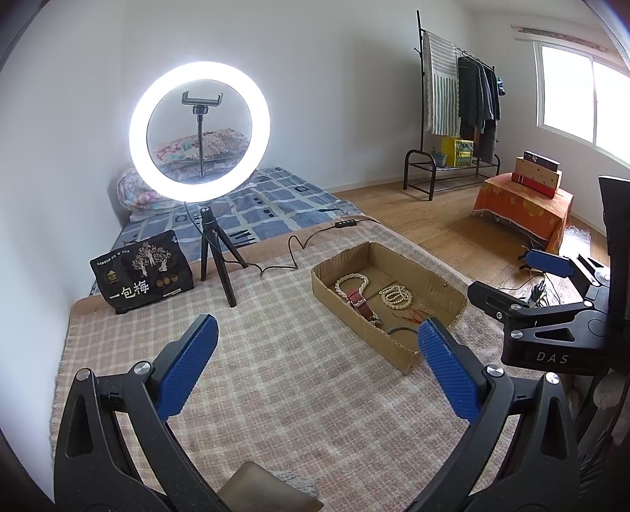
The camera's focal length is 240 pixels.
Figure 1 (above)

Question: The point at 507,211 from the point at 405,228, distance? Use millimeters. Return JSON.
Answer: {"result_mm": 773}

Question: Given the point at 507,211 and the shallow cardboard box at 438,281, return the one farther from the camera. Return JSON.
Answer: {"result": "point at 507,211"}

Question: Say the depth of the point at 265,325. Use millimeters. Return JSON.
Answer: {"result_mm": 418}

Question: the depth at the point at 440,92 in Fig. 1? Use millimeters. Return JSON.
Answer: {"result_mm": 1509}

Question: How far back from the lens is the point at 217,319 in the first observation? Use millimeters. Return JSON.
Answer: {"result_mm": 434}

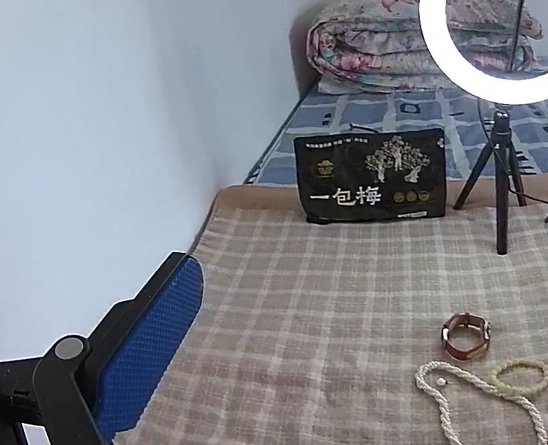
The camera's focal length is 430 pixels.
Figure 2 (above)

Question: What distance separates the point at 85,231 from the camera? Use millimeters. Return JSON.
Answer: {"result_mm": 471}

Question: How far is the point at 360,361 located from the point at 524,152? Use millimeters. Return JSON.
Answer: {"result_mm": 633}

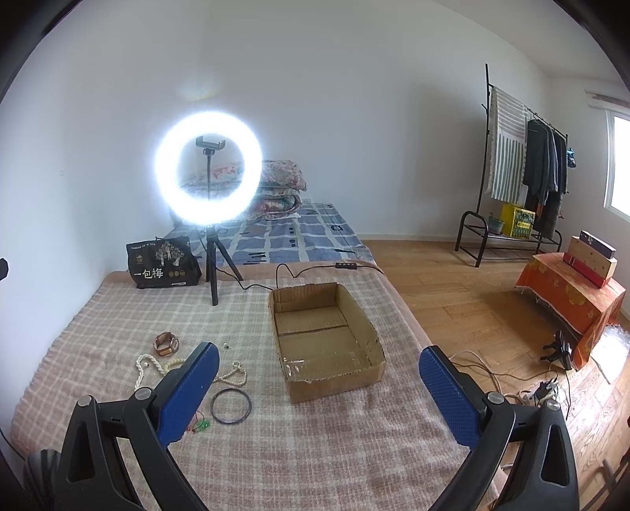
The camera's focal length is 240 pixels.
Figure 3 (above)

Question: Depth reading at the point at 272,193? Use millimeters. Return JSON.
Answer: {"result_mm": 1247}

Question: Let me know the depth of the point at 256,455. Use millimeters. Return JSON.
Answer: {"result_mm": 261}

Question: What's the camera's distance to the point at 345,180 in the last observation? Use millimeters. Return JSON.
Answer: {"result_mm": 1730}

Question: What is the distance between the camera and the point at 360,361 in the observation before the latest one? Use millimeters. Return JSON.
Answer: {"result_mm": 455}

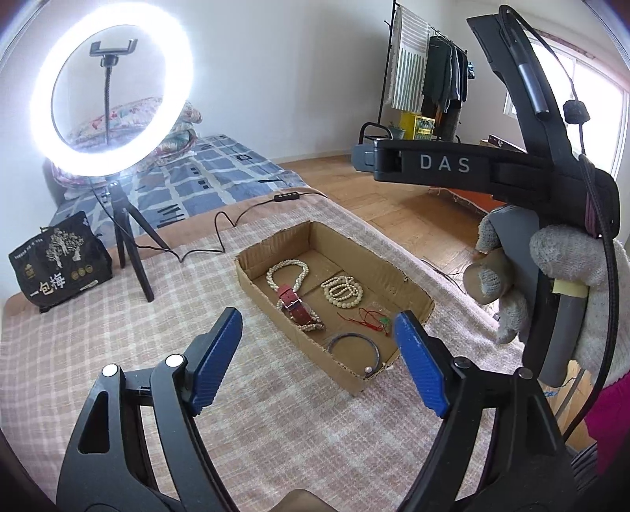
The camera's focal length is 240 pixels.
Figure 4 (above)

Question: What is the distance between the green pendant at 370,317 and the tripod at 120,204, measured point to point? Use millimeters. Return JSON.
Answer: {"result_mm": 431}

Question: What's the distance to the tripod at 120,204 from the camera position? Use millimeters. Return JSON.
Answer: {"result_mm": 289}

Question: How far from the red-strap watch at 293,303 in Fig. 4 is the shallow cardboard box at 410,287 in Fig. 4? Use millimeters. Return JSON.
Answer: {"result_mm": 172}

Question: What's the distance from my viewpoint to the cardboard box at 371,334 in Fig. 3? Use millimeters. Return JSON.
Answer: {"result_mm": 430}

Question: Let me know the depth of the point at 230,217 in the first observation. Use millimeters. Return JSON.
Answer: {"result_mm": 908}

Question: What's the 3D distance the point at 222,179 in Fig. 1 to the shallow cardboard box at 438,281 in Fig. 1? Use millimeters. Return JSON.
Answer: {"result_mm": 441}

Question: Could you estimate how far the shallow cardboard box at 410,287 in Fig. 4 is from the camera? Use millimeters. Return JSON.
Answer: {"result_mm": 336}

